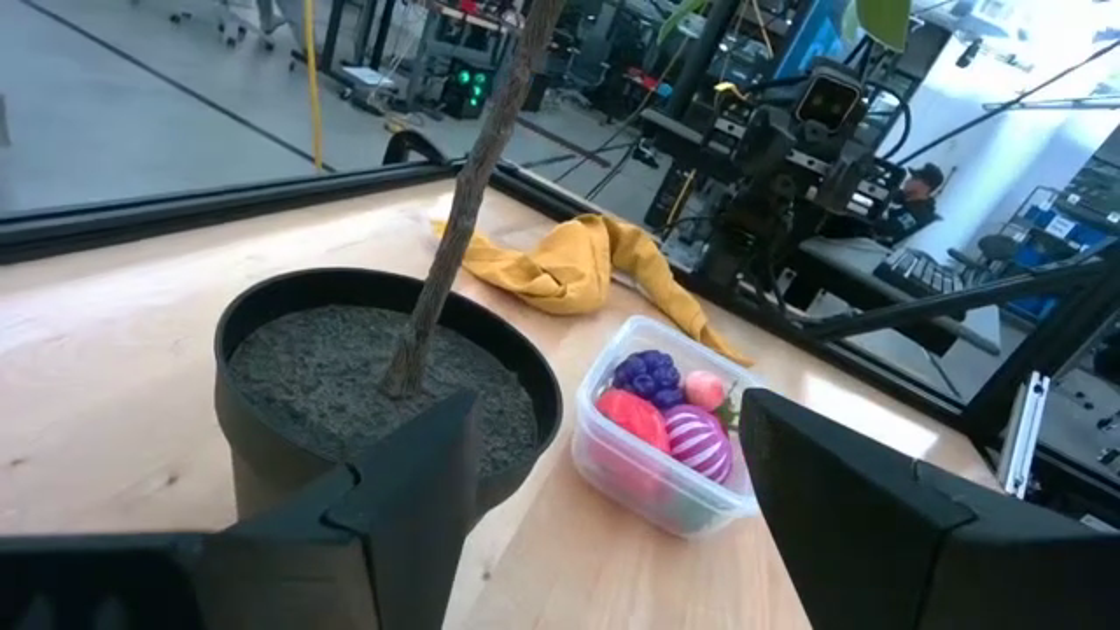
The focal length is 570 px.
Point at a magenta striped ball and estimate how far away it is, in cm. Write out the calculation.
Location: (697, 438)
Opposite edges: (665, 420), (730, 457)
Apparent size = √((730 − 665)² + (457 − 420)²) = 75 px
True size ≈ 4.5 cm
Depth = focal length × true size ÷ apparent size = 570 × 4.5 ÷ 75 = 34.2 cm
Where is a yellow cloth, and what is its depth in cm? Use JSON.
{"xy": [557, 277], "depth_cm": 52.3}
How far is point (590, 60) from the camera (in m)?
4.015
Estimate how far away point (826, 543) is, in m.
0.078
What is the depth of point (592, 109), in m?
4.067
